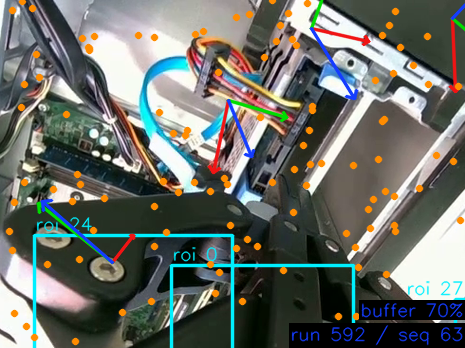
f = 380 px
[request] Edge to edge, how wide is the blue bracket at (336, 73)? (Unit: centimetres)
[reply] 1.1 cm
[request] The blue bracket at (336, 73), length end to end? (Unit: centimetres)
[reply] 1.8 cm
